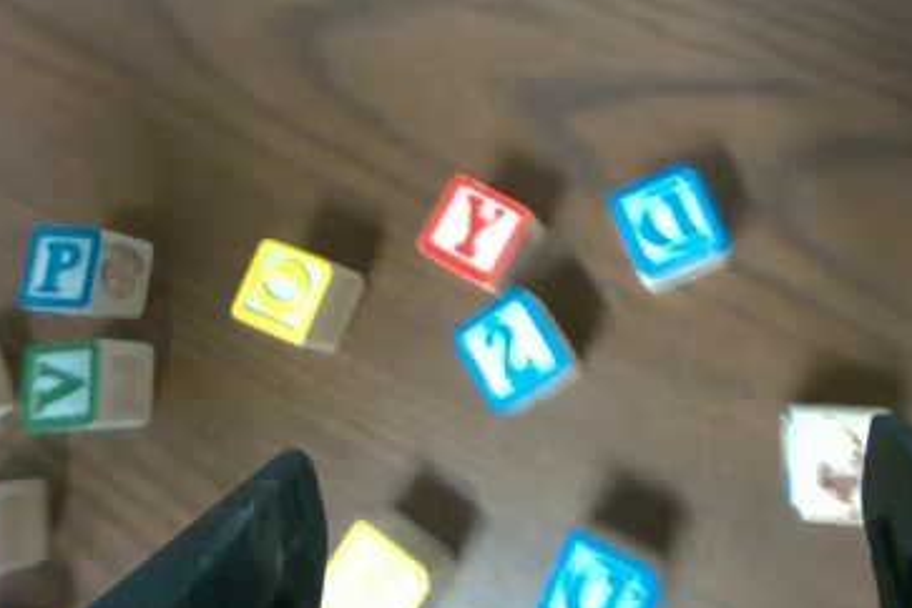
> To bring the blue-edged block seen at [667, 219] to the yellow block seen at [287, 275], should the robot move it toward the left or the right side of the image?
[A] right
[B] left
[B] left
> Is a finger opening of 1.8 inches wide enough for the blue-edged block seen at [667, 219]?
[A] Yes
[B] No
[A] Yes
